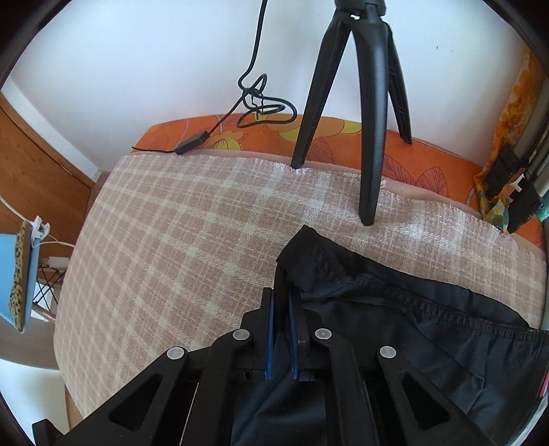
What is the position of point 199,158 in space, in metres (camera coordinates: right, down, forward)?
(-0.101, -0.105, 0.254)

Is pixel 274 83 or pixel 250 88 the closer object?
pixel 250 88

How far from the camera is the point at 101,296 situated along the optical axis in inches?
8.97

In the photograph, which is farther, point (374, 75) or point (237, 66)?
point (237, 66)

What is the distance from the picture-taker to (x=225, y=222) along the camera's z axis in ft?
0.662

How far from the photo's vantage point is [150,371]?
0.052 metres

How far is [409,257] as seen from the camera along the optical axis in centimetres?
14.8

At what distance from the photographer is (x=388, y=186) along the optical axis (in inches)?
6.87

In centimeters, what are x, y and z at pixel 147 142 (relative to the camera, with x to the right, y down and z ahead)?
(-26.9, -20.1, 35.6)

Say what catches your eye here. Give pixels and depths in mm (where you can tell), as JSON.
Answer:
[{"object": "pants", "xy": [395, 326], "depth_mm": 128}, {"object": "wooden door", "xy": [34, 172]}, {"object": "orange floral sheet", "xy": [343, 137], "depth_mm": 218}, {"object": "elastic waistband", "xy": [446, 309], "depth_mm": 120}, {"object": "black tripod", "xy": [371, 120], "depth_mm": 110}, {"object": "black cable", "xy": [254, 103]}]

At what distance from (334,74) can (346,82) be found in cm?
9.2

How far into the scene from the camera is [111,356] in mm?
184

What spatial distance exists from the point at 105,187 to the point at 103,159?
0.792 meters

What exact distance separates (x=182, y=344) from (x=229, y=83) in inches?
12.61

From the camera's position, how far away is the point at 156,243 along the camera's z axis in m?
0.222

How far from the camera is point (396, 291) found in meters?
0.137

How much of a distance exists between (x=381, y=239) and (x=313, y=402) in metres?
0.135

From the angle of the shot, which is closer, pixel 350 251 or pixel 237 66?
pixel 350 251
